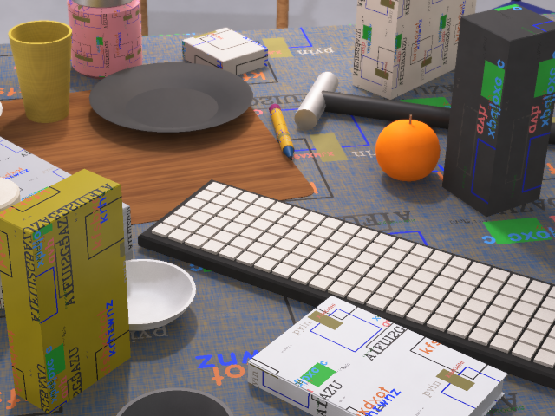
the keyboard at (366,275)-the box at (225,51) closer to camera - The keyboard.
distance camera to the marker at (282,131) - 1.281 metres.
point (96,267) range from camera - 0.872 metres.
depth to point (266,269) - 1.036 metres.
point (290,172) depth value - 1.227 metres.
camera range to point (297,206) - 1.138 metres.
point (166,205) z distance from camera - 1.161 metres.
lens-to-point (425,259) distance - 1.060 metres.
